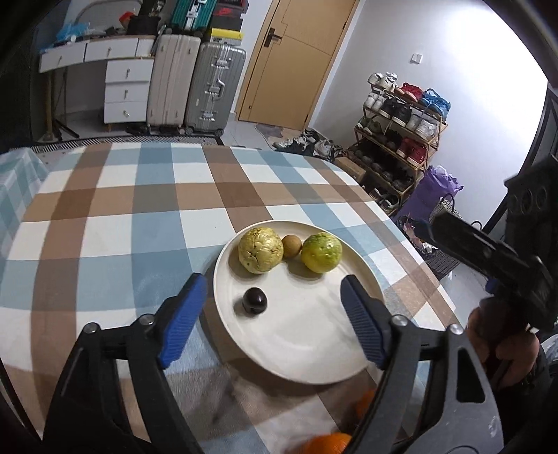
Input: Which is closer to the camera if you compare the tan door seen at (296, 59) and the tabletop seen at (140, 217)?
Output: tabletop
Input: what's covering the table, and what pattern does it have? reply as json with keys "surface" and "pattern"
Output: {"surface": "tablecloth", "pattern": "checked"}
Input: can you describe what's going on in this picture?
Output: a black gripper is reaching over a table toward a round white plate with a few small fruit-like items and a dark object on it. some orange round things sit near the bottom edge of the view. behind the table there are suitcases, a closed door and a rack full of shoes.
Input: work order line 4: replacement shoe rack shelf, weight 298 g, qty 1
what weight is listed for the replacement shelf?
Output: 298 g
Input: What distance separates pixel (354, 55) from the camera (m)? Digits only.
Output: 2.14
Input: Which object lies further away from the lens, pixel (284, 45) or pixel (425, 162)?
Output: pixel (284, 45)
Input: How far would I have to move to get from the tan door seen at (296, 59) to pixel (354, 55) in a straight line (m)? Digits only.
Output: 0.83
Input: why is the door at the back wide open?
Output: it's not open, the door at the back is closed.
